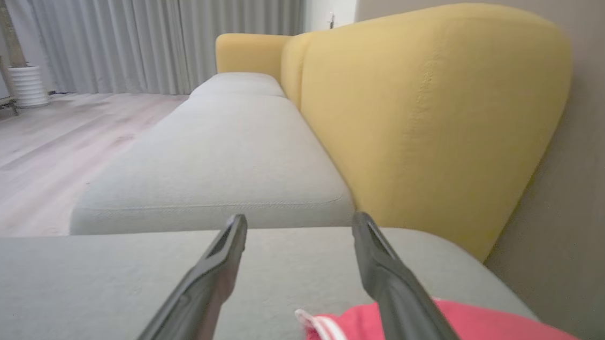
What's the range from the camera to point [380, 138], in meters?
0.526 m
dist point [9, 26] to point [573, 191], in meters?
3.698 m
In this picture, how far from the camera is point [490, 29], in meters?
0.408 m
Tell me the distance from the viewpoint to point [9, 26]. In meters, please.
2.205 m
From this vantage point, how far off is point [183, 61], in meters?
3.076 m
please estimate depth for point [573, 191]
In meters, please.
0.457 m
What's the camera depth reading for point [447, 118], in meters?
0.447 m
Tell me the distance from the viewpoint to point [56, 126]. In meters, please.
1.903 m
